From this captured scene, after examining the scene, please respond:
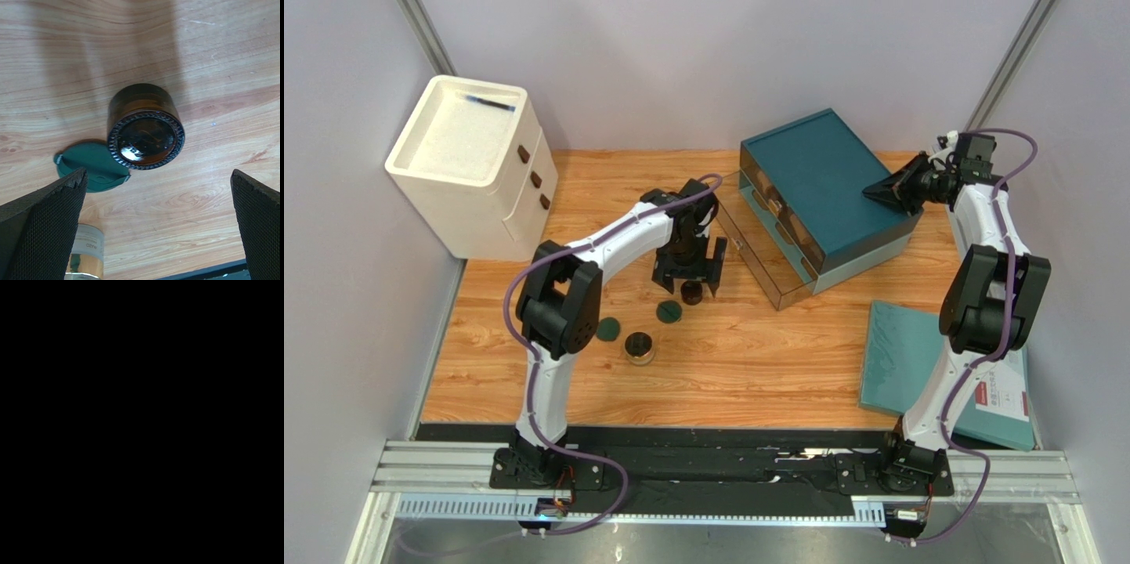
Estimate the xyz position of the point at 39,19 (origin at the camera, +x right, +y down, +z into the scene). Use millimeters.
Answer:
(-50, -61, 132)

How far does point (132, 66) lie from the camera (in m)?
0.15

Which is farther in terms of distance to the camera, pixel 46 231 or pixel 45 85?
pixel 45 85

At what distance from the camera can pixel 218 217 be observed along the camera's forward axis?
26.5 cm

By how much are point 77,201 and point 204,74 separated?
0.352ft

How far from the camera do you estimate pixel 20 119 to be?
0.553 feet

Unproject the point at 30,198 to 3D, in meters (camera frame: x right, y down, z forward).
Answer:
(-0.042, 0.023, 0.102)

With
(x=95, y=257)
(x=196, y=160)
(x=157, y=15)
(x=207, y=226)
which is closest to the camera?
(x=157, y=15)

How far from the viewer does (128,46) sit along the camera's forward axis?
14.4 centimetres

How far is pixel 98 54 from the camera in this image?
0.477 feet

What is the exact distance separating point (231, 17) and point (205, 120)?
70mm

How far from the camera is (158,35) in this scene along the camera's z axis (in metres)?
0.14

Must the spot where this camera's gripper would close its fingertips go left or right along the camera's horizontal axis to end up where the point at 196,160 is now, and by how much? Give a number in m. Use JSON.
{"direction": "right", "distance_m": 0.036}

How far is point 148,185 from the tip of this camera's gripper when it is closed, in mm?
75

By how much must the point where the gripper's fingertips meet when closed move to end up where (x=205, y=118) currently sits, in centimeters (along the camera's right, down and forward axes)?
(3.6, -3.6, 3.2)

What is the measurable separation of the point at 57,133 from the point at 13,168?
4.8cm

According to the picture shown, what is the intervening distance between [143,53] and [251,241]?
114 mm

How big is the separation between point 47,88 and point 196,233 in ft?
0.73

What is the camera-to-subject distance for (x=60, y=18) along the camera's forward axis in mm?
132

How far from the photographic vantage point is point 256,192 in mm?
107

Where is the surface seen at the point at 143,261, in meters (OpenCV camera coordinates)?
(0.004, 0.151, 0.311)

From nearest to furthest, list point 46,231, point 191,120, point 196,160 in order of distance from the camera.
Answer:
1. point 46,231
2. point 191,120
3. point 196,160

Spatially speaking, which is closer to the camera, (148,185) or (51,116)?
(51,116)

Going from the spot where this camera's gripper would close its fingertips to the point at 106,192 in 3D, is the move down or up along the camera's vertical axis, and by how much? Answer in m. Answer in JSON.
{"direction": "down", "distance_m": 0.025}

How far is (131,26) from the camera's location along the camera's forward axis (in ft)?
0.45

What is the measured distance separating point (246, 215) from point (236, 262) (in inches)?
11.19

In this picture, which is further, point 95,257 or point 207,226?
point 207,226
